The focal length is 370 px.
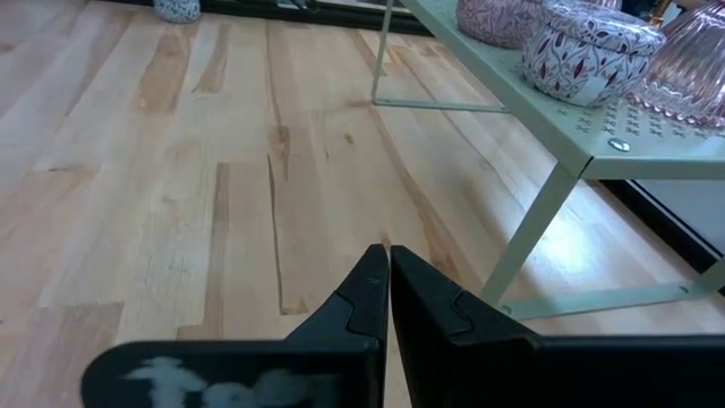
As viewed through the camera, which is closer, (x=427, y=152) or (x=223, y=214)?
(x=223, y=214)

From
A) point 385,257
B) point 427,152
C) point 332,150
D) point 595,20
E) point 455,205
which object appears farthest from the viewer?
point 427,152

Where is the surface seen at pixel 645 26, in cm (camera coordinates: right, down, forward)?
(13.8, -8.5, 17.6)

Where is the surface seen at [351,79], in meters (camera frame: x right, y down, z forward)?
(-0.012, -0.165, 0.496)

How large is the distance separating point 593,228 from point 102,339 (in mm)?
393

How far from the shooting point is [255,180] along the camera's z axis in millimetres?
310

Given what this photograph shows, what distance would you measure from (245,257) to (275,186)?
79 mm

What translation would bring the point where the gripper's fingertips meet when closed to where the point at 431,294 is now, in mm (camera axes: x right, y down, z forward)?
(4, 0, -35)

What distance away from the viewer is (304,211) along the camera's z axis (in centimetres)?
29.4

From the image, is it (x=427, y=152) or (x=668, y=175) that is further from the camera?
(x=427, y=152)

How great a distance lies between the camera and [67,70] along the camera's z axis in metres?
0.39

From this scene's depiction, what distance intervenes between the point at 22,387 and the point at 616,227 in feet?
1.49

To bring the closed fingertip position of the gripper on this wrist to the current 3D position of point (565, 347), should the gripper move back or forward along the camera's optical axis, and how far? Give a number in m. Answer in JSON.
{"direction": "back", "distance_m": 0.074}

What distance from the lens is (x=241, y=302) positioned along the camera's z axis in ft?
0.74

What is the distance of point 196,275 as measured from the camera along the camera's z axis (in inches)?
9.18

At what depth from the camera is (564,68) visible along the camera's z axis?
0.18m

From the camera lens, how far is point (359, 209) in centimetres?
30.7

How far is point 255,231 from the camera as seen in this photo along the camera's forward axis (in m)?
0.27

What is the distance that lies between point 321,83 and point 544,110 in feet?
1.11

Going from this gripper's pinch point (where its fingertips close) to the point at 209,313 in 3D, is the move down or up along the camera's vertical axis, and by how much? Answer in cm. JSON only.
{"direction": "down", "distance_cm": 4.7}

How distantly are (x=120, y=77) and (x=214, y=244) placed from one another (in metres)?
0.27

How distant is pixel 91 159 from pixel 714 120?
42.9 cm

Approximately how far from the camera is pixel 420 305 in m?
0.07

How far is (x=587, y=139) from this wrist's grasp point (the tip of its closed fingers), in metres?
0.12

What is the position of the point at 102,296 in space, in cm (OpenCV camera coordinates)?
(-15.0, 5.5, 21.2)

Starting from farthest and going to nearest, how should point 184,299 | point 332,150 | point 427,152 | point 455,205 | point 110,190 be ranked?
1. point 427,152
2. point 332,150
3. point 455,205
4. point 110,190
5. point 184,299

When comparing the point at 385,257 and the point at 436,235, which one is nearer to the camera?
the point at 385,257
